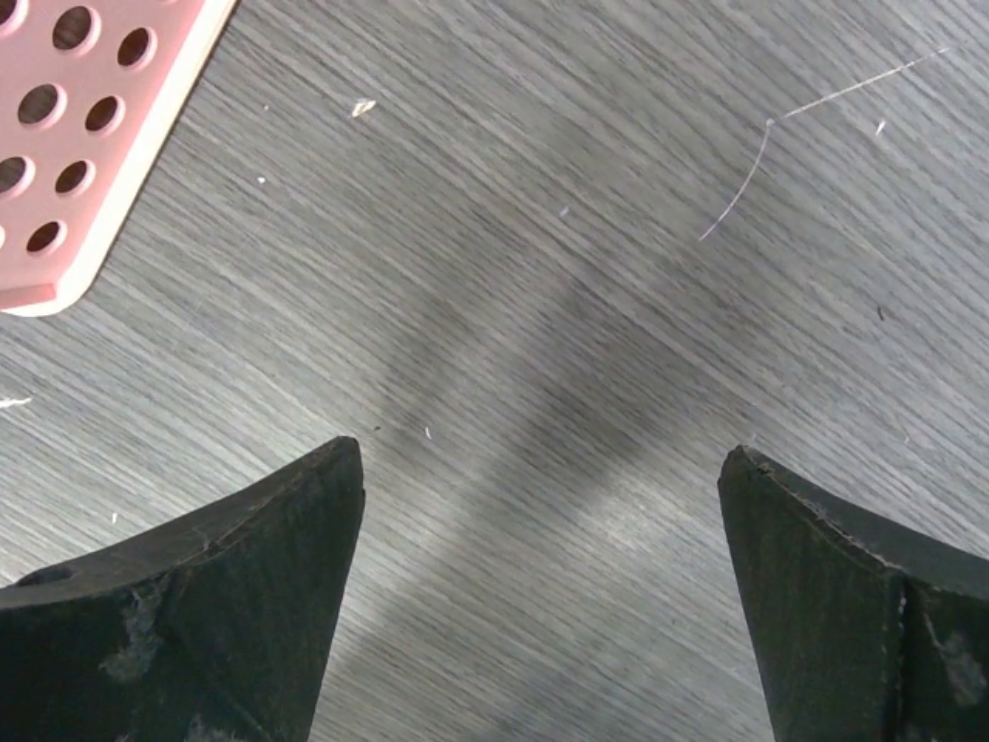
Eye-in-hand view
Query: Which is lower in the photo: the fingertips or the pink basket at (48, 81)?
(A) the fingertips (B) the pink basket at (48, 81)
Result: (A) the fingertips
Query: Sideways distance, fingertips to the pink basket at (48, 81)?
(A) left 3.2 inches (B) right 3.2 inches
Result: (A) left 3.2 inches
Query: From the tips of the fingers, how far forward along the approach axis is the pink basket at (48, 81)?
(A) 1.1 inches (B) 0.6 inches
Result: (A) 1.1 inches
